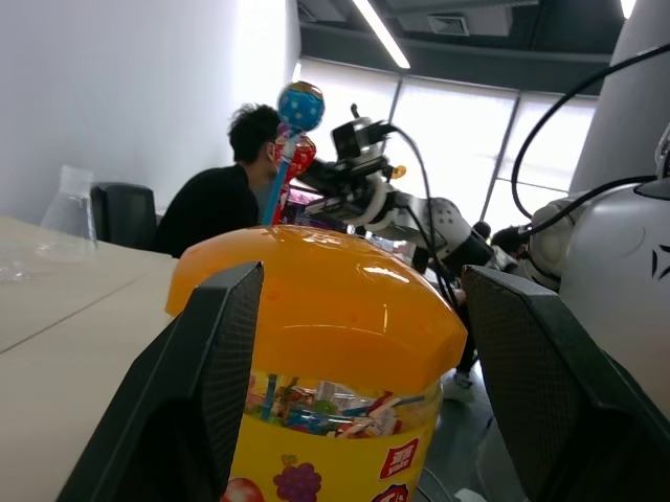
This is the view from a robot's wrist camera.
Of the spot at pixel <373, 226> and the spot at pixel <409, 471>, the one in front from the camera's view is the spot at pixel <409, 471>.
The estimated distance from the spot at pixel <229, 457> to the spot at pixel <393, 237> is 426 mm.
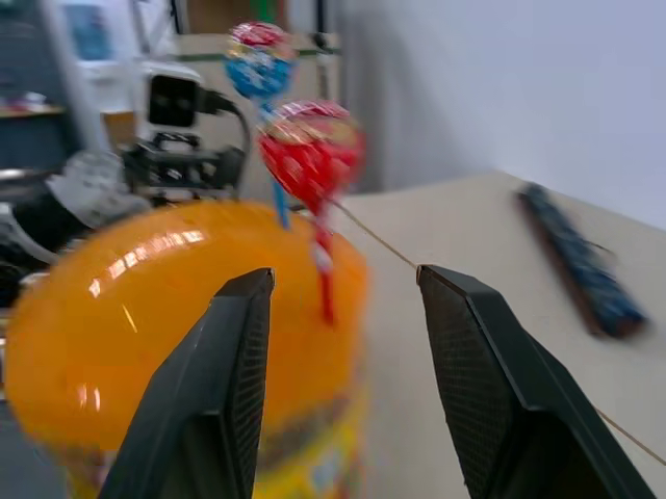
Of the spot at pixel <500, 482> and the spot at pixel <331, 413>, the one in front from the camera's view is the spot at pixel <500, 482>.
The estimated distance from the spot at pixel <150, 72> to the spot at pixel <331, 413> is 295 mm.
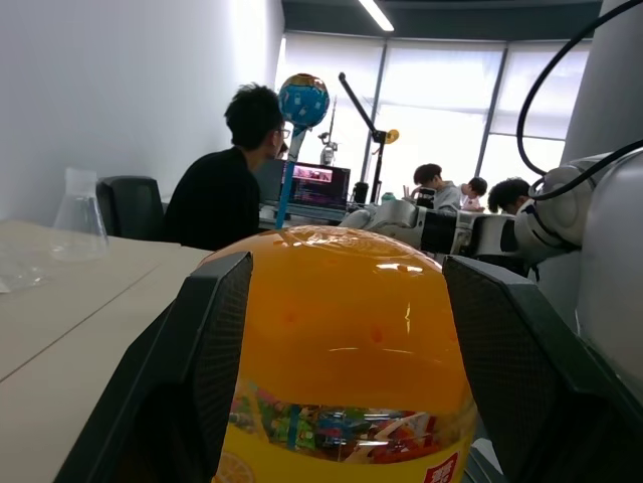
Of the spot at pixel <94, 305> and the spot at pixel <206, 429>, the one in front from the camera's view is the spot at pixel <206, 429>.
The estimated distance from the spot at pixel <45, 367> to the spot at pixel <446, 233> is 438 mm.
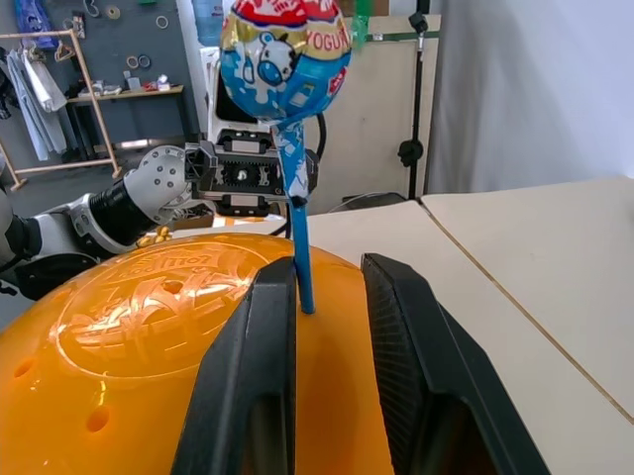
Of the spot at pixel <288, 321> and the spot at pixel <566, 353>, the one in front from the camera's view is the spot at pixel <288, 321>.
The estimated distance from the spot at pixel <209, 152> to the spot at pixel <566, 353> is 354 mm.
